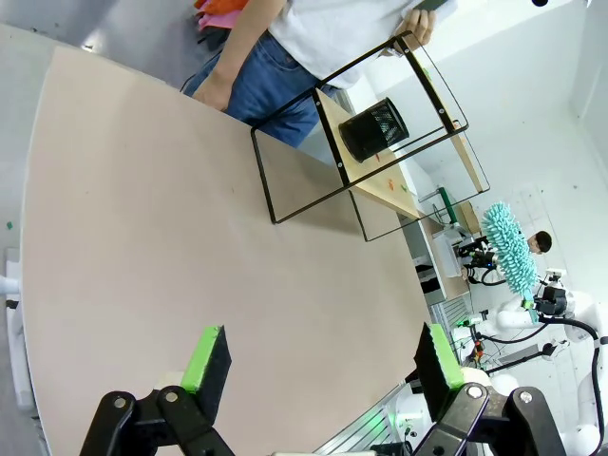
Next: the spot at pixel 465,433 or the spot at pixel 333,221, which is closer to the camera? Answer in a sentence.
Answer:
The spot at pixel 465,433 is the nearer one.
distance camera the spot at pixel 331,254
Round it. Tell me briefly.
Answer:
Looks like 78 centimetres.
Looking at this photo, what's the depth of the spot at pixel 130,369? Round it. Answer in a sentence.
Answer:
It's 30 centimetres away.
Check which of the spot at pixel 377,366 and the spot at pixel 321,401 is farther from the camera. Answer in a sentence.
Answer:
The spot at pixel 377,366 is further away.
